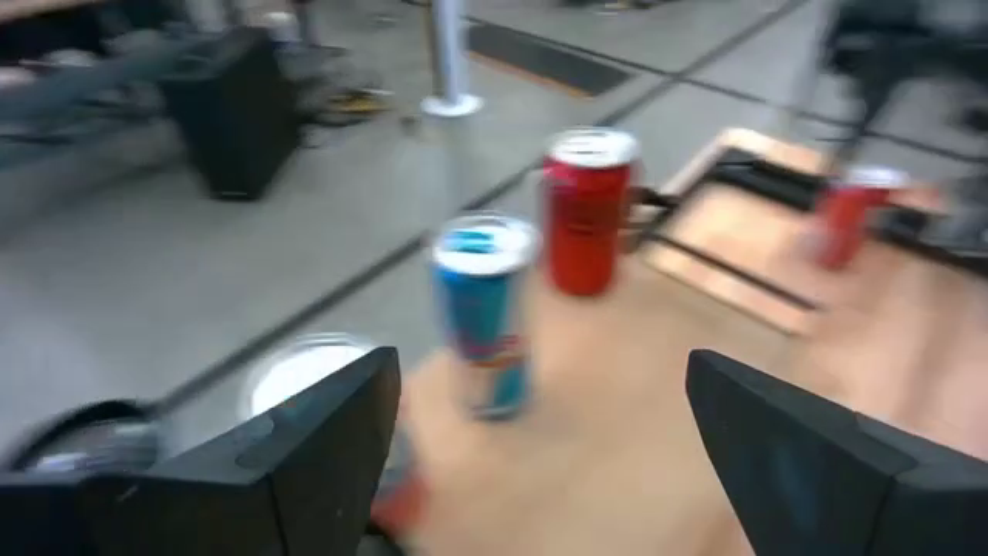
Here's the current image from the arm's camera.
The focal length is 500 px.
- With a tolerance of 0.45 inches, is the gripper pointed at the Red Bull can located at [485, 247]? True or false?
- false
